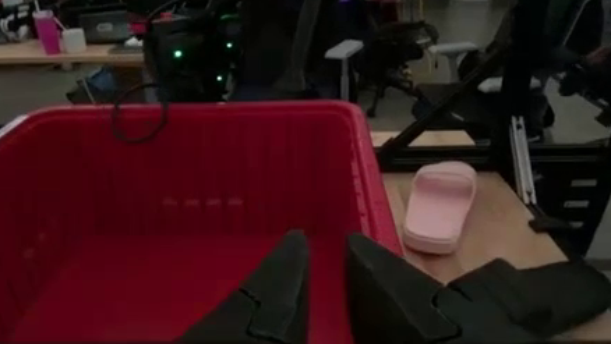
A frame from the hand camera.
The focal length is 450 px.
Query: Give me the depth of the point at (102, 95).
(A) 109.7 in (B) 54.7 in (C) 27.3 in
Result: A
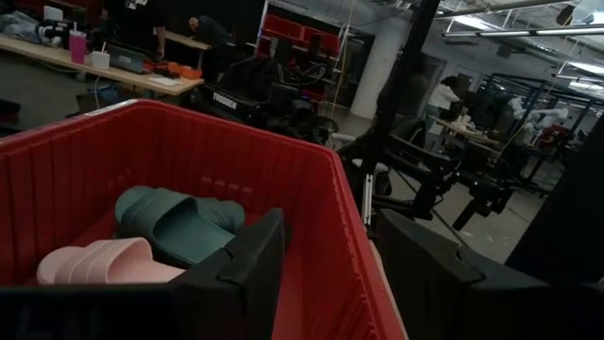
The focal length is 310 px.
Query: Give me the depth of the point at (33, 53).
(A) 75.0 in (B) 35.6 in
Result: A
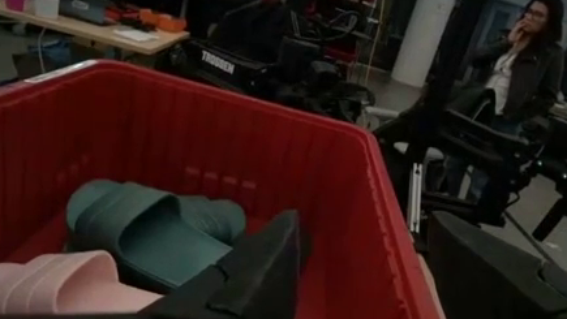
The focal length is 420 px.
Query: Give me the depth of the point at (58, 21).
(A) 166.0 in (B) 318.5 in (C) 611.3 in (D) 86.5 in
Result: D
